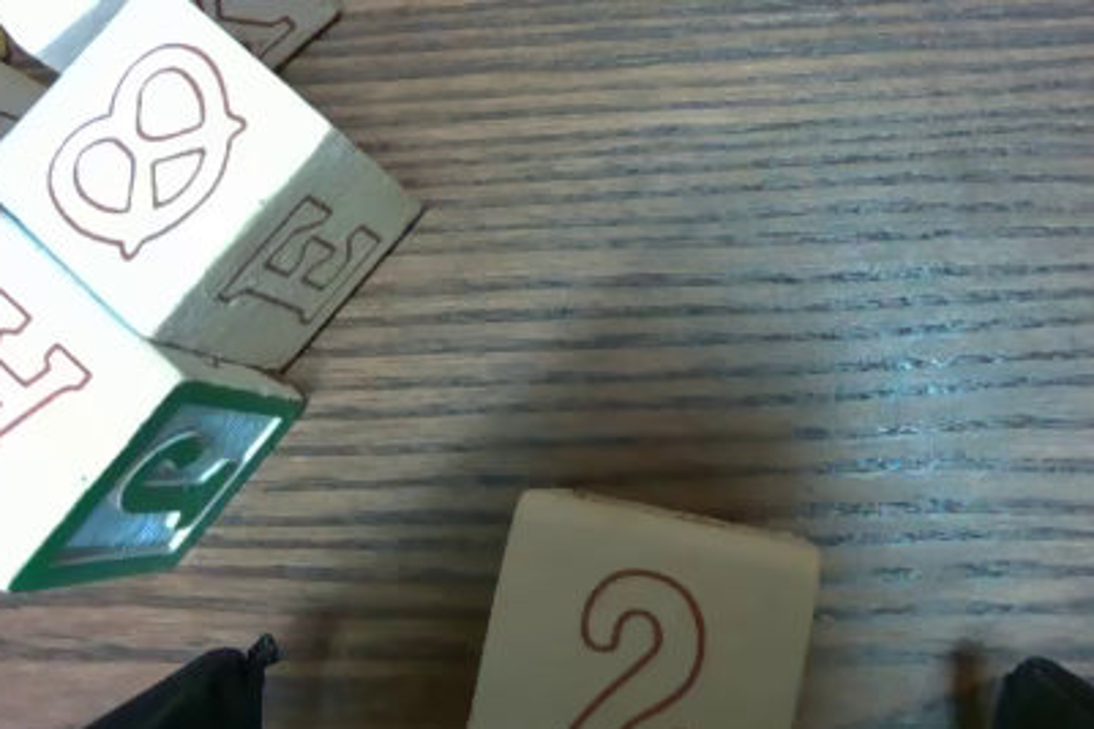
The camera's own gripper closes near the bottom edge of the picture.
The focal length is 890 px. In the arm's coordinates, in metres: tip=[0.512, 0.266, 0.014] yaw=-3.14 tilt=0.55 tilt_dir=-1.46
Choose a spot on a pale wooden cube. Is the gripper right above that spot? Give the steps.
Pale wooden cube: pixel (650, 612)
Spot straight below the gripper: (650, 703)
Error right in the image: about 0.000 m
Error up in the image: about 0.012 m
Image right, in the arm's axes = (cos(yaw), sin(yaw)) = (cos(-3.14), sin(-3.14)) = (-1.000, -0.002)
Image up, in the arm's axes = (-sin(yaw), cos(yaw)) = (0.002, -1.000)
Move = error right * image right + error up * image up = 0.000 * (-1.000, -0.002) + 0.012 * (0.002, -1.000) = (0.000, -0.012) m
Goal = tip + move = (0.512, 0.266) + (0.000, -0.012) = (0.512, 0.254) m
Length of the move = sqrt(0.000^2 + (-0.012)^2) = 0.012 m
Lined up (within 0.02 m)? 0.012 < 0.02, so yes
